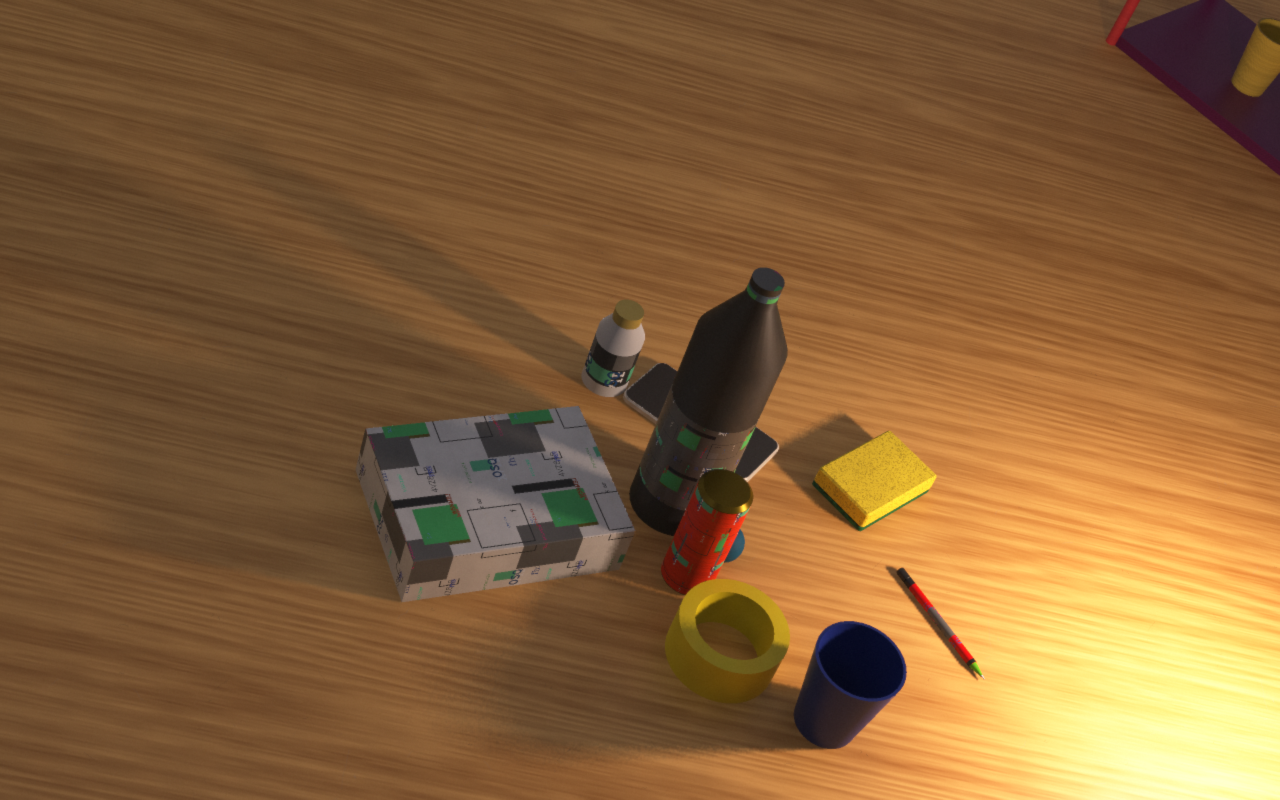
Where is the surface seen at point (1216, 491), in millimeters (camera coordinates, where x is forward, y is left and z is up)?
(2070, -647, -103)

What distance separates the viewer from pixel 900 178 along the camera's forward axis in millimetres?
2316

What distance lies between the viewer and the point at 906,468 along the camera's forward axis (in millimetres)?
1922

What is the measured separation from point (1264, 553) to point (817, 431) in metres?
0.517

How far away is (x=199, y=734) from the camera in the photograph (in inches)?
59.94

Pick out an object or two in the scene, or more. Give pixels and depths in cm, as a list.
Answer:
- bottle (615, 350): 186.7 cm
- box (492, 502): 169.5 cm

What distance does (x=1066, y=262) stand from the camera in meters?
2.289

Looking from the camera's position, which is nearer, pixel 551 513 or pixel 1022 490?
pixel 551 513

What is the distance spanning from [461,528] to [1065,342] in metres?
0.861

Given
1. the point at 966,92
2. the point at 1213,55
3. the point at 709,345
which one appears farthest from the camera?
the point at 1213,55

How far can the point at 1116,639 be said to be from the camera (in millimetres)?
1873

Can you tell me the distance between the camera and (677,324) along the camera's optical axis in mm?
2020

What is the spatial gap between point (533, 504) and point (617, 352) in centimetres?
23.0

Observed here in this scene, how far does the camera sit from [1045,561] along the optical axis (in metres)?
1.922

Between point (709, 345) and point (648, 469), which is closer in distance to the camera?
point (709, 345)

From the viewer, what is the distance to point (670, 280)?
81.37 inches

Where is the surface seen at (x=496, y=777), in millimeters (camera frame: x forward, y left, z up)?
(1570, 122, -321)

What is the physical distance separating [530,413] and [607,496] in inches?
4.64
